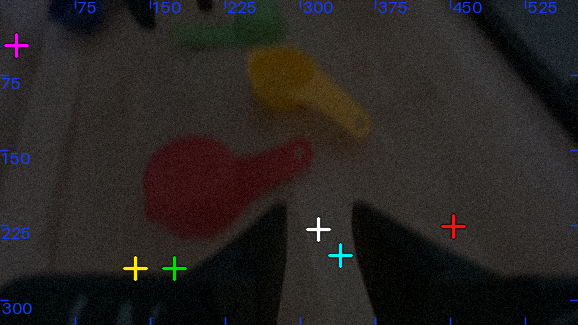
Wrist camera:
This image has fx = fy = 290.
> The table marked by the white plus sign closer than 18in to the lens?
Yes.
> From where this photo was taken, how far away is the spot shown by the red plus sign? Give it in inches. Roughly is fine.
10in.
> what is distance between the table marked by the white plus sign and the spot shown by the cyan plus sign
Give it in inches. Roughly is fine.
1in.
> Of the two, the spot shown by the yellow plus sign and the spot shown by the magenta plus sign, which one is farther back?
The spot shown by the magenta plus sign.
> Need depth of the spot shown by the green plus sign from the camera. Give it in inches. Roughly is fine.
9in.
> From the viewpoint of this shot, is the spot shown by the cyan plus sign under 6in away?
No.
